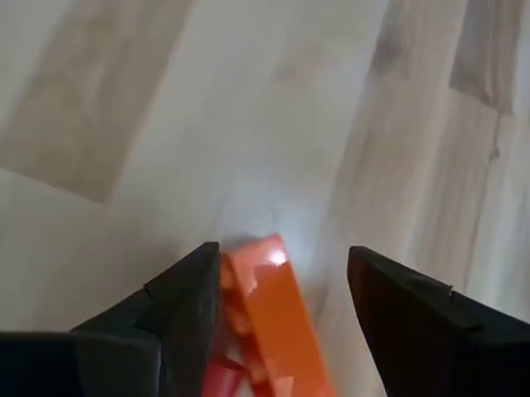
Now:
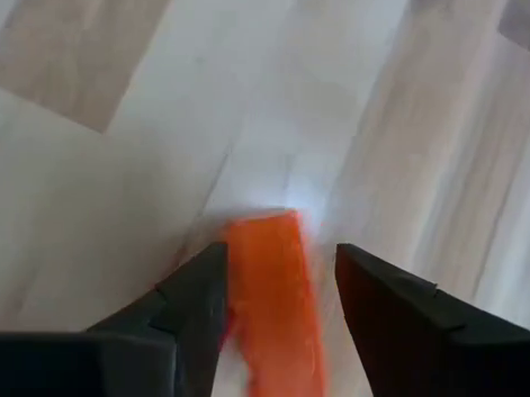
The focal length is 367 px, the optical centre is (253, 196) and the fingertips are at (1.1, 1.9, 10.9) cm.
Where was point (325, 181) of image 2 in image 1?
[310, 229]
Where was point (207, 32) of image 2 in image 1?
[194, 105]
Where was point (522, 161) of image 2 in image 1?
[486, 199]
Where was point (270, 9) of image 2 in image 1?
[249, 82]
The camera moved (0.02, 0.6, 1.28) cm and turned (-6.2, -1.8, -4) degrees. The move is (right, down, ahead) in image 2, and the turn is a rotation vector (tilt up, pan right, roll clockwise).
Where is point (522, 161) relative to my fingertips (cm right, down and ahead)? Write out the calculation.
Match in image 1: (486, 199)
Lens distortion: small
Corrected for the turn = (486, 199) rotated by (6.2, 1.8, 4) degrees = (504, 176)
Shift in x = 504 - 522 = -18 px
Pixels from centre = 504 - 253 = 251 px
Depth = (focal length * move right - pixels from centre * move ahead) / shift = (367 * 0.02 - 251 * 1.28) / (-18) = (7.34 - 321.28) / (-18) = -313.94 / (-18) = 17.4 cm
Right of the camera ~ 12.9 cm
Down from the camera ~ -1.7 cm
Offset = (right, down, depth) - fingertips = (12.9, -1.7, 17.4) - (1.1, 1.9, 10.9) = (11.8, -3.6, 6.5) cm
Between the fingers? no
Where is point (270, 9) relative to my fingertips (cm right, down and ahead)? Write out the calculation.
Match in image 1: (249, 82)
Lens distortion: small
Corrected for the turn = (249, 82) rotated by (6.2, 1.8, 4) degrees = (270, 37)
Shift in y = 37 - 9 = 28 px
Pixels from centre = 37 - 196 = -159 px
Depth = (focal length * move down - pixels from centre * move ahead) / shift = (367 * 0.6 - (-159) * 1.28) / 28 = (220.2 - (-203.52)) / 28 = 423.72 / 28 = 15.1 cm
Right of the camera = (x - centre x) * depth / focal length = (270 - 253) * 15.1 / 367 = 0.7 cm
Down from the camera = (y - centre y) * depth / focal length = (9 - 196) * 15.1 / 367 = -7.7 cm
Offset = (right, down, depth) - fingertips = (0.7, -7.7, 15.1) - (1.1, 1.9, 10.9) = (-0.4, -9.6, 4.2) cm
Between the fingers? no
